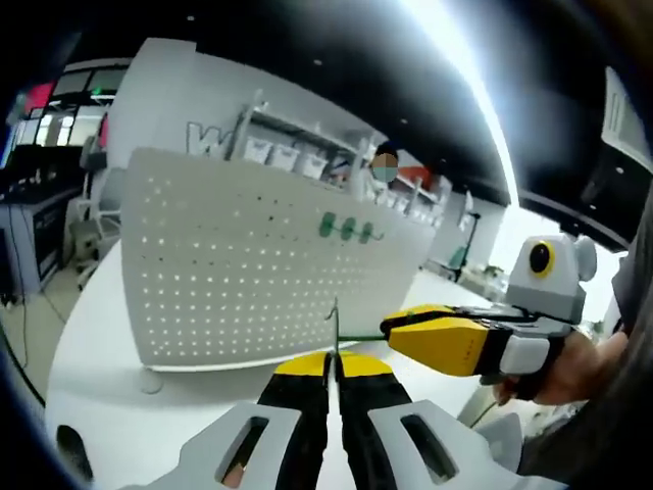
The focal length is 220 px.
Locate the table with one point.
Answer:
(102, 408)

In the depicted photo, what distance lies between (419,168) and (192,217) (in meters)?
4.920

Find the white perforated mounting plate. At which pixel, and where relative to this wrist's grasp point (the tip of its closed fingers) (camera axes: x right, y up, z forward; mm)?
(235,265), offset (-138, 26, 177)

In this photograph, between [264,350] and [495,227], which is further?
[495,227]

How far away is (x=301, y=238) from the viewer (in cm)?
35.4

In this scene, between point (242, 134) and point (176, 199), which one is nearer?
point (176, 199)

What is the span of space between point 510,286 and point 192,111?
295.4cm

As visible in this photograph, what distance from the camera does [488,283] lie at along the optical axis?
108.29 inches

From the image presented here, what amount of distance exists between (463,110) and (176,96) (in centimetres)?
356.2

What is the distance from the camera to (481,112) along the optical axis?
1825 mm

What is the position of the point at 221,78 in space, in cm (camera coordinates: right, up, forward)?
(-132.8, 211.4, 179.2)

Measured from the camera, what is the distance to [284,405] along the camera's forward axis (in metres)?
0.061

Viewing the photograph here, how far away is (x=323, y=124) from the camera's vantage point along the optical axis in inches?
112.01

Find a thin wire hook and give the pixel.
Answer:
[337,331]

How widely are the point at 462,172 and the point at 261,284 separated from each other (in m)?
4.843

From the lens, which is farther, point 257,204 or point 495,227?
point 495,227

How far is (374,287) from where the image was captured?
534 mm

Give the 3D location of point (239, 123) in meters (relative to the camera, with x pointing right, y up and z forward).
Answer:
(-1.112, 1.557, 2.174)

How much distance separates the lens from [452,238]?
15.204ft

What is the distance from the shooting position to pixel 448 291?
4.778 ft
